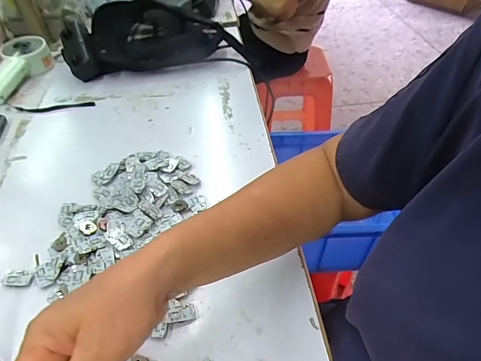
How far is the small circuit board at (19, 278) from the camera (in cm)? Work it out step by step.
Edge pixels: (2, 279), (32, 279)
Actual size ~ 3.1 cm
Size in pixels = 32 - 2 = 30 px
Focal length ~ 360 px
Distance = focal length * actual size / size in pixels = 360 * 3.1 / 30 = 37.2 cm
